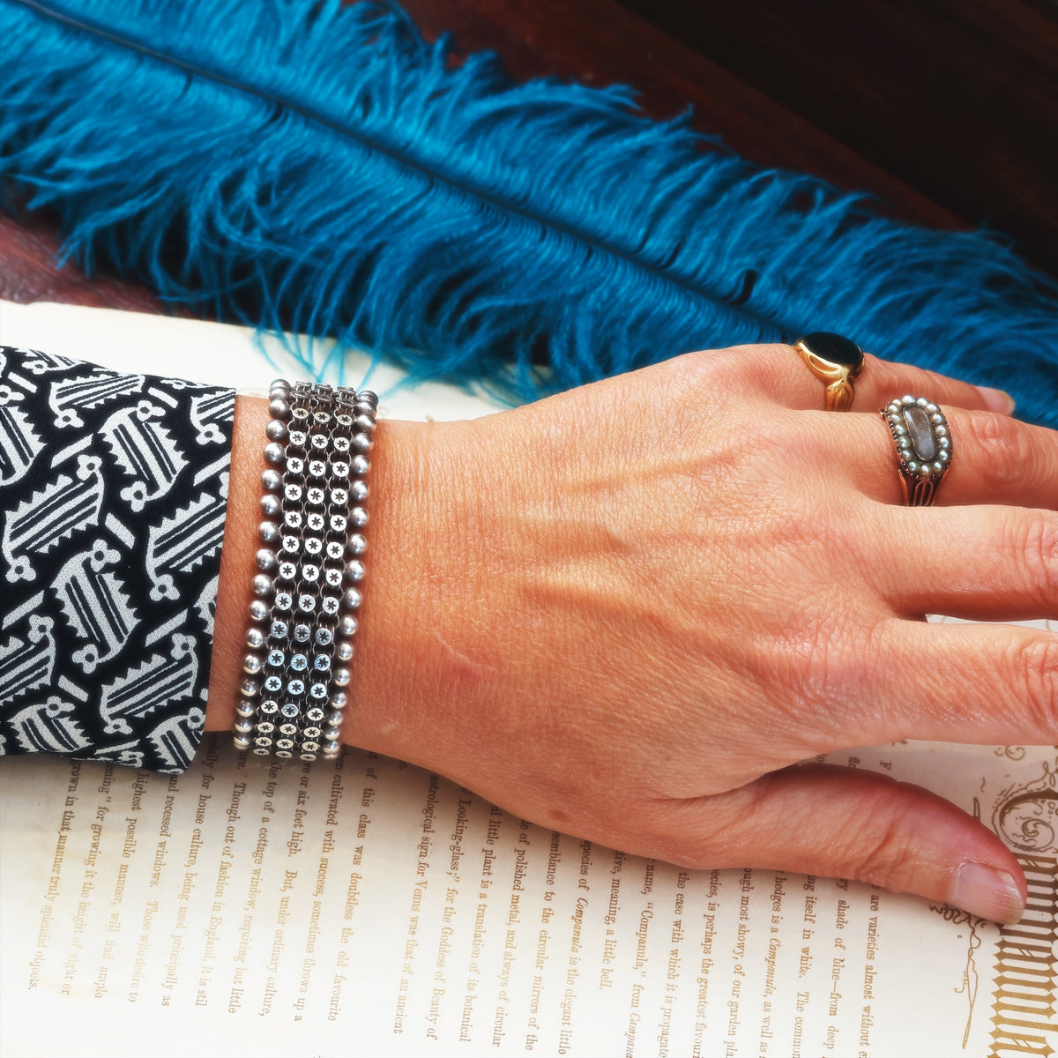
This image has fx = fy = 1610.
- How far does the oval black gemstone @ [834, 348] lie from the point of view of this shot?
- Roughly 27.6 centimetres.
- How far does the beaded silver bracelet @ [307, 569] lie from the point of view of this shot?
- Roughly 24.5 centimetres.
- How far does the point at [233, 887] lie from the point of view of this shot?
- Roughly 26.2 centimetres.
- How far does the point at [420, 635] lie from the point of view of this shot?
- Roughly 25.2 centimetres.
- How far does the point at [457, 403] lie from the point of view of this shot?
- Roughly 29.6 centimetres.
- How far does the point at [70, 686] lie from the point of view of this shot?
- Roughly 24.4 centimetres.
